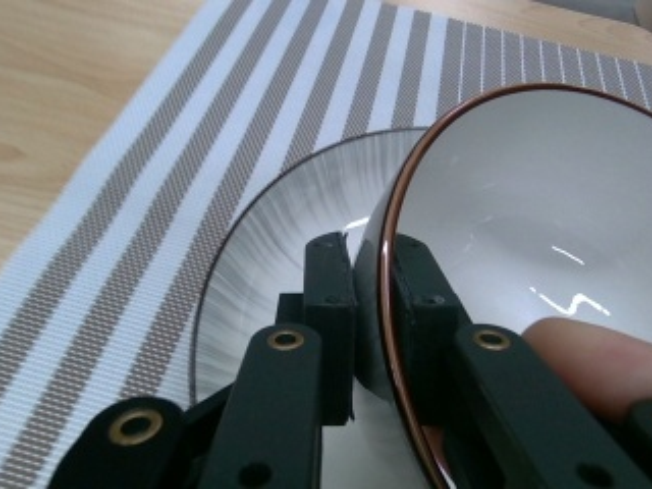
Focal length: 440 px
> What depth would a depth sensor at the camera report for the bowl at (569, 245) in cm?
17.1
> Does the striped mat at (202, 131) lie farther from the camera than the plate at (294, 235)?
Yes.
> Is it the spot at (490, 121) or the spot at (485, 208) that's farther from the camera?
spot at (485, 208)
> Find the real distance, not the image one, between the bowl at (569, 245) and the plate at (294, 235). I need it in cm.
10.6
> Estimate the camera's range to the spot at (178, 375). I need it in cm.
14.9
